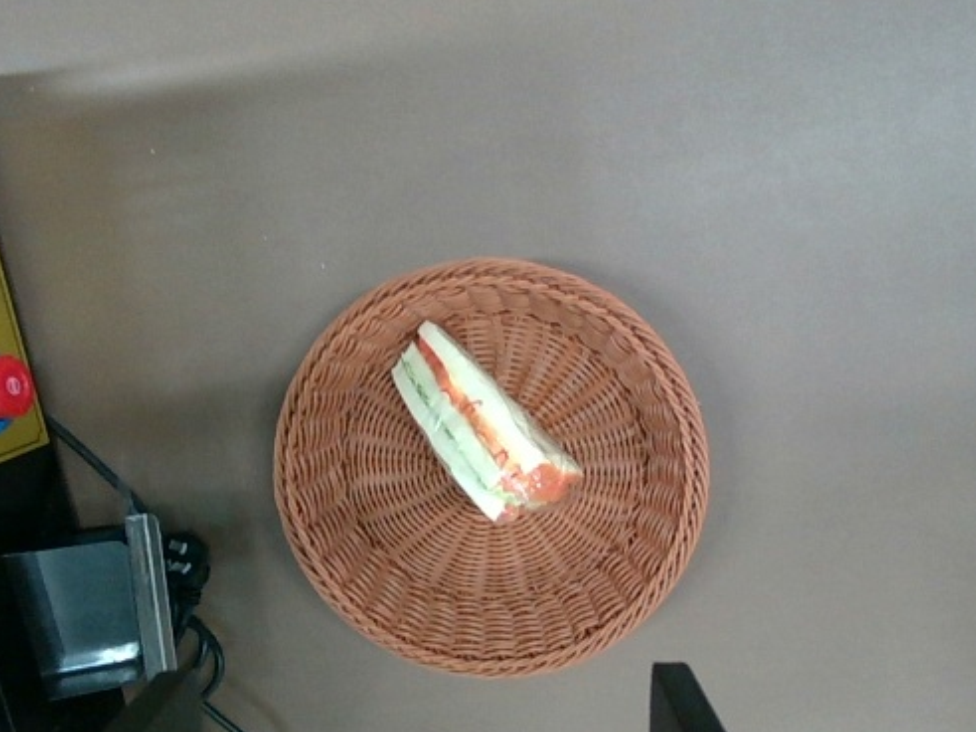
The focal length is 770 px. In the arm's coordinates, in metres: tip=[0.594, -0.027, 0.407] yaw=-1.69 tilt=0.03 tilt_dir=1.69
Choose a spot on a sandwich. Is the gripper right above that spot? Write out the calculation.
Sandwich: at (482, 424)
Where the gripper would land: (529, 393)
Gap right in the picture ≈ -0.026 m
Gap up in the picture ≈ -0.006 m
Picture right, in the arm's axes = (cos(yaw), sin(yaw)) = (cos(-1.69), sin(-1.69)) = (-0.119, -0.993)
Picture up, in the arm's axes = (-sin(yaw), cos(yaw)) = (0.993, -0.119)
Move = gap right × picture right + gap up × picture up = -0.026 × (-0.119, -0.993) + (-0.006) × (0.993, -0.119) = (-0.003, 0.027) m
Target = tip + move = (0.594, -0.027) + (-0.003, 0.027) = (0.591, 0.000) m
Distance to move = √((-0.003)² + 0.027²) = 0.027 m
Lined up (within 0.02 m)? 0.027 ≥ 0.02, so no
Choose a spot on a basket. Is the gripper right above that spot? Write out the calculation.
Basket: at (370, 563)
Where the gripper would land: (529, 393)
Gap right in the picture ≈ -0.119 m
Gap up in the picture ≈ -0.125 m
Picture right, in the arm's axes = (cos(yaw), sin(yaw)) = (cos(-1.69), sin(-1.69)) = (-0.119, -0.993)
Picture up, in the arm's axes = (-sin(yaw), cos(yaw)) = (0.993, -0.119)
Move = gap right × picture right + gap up × picture up = -0.119 × (-0.119, -0.993) + (-0.125) × (0.993, -0.119) = (-0.110, 0.133) m
Target = tip + move = (0.594, -0.027) + (-0.110, 0.133) = (0.484, 0.106) m
Distance to move = √((-0.110)² + 0.133²) = 0.173 m
Lined up (within 0.02 m)? 0.173 ≥ 0.02, so no
